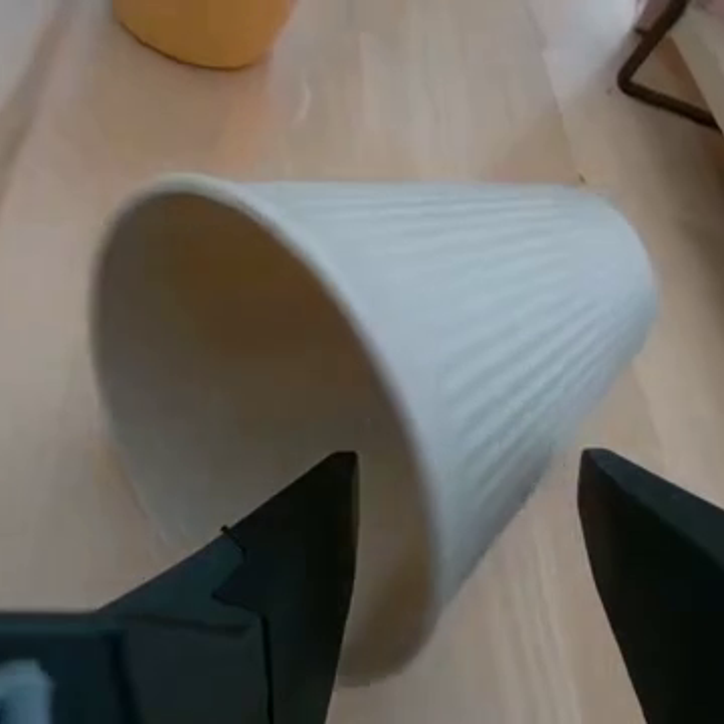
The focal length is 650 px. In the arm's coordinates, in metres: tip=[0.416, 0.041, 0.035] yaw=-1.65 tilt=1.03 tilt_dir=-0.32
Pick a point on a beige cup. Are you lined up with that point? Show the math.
Beige cup: at (405, 322)
Spot straight below the gripper: (467, 474)
Offset right in the image ~ -0.025 m
Offset up in the image ~ 0.000 m
Image right, in the arm's axes = (cos(yaw), sin(yaw)) = (cos(-1.65), sin(-1.65)) = (-0.079, -0.997)
Image up, in the arm's axes = (-sin(yaw), cos(yaw)) = (0.997, -0.079)
Move = offset right * image right + offset up * image up = -0.025 * (-0.079, -0.997) + 0.000 * (0.997, -0.079) = (0.002, 0.025) m
Goal = tip + move = (0.416, 0.041) + (0.002, 0.025) = (0.418, 0.066) m
Distance to move = sqrt(0.002**2 + 0.025**2) = 0.025 m
Lined up (within 0.02 m)? 0.025 >= 0.02, so no
